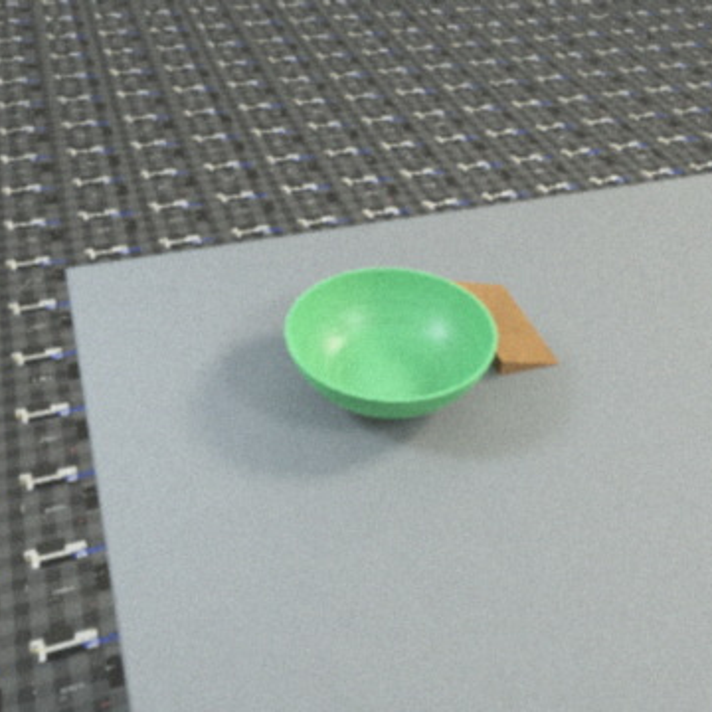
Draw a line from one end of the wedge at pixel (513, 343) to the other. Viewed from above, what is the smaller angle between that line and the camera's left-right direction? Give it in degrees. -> 73 deg.
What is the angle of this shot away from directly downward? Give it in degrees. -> 49 deg.
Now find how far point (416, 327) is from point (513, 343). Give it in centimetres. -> 8.1 cm.
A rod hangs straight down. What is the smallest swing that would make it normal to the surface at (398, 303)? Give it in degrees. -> 55 deg.
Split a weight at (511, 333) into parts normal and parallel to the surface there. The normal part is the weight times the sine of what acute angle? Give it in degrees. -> 74 deg.
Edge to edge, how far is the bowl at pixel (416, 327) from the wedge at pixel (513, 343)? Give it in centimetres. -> 2.1 cm.
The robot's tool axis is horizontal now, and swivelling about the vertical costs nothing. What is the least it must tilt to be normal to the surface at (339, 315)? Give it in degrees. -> 37 deg.
